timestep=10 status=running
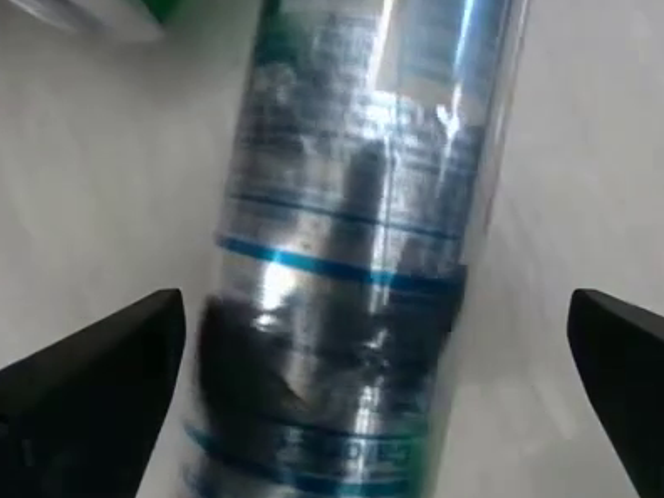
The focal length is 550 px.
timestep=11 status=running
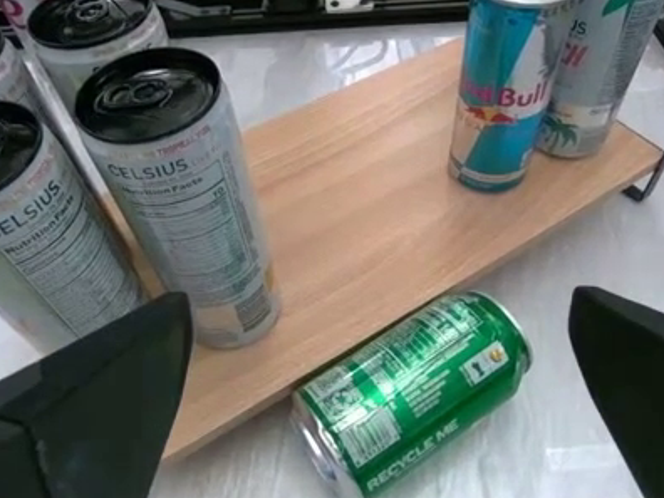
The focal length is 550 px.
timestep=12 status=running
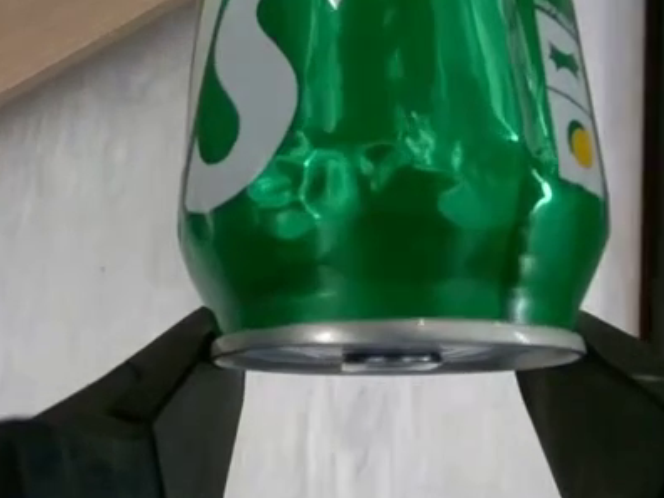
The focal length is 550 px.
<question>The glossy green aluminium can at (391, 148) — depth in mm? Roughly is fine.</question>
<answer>around 71 millimeters</answer>
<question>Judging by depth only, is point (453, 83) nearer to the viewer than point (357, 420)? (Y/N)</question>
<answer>Y</answer>
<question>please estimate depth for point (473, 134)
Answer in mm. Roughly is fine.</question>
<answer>around 72 millimeters</answer>
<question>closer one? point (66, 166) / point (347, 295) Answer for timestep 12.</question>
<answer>point (347, 295)</answer>
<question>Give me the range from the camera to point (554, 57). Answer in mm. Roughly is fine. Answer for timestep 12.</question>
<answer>around 79 millimeters</answer>
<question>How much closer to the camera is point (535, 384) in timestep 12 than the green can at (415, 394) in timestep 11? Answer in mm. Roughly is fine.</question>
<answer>163 millimeters</answer>
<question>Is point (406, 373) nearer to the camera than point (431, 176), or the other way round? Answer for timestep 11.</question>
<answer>point (406, 373)</answer>
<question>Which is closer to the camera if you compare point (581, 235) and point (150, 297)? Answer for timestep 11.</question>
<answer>point (150, 297)</answer>
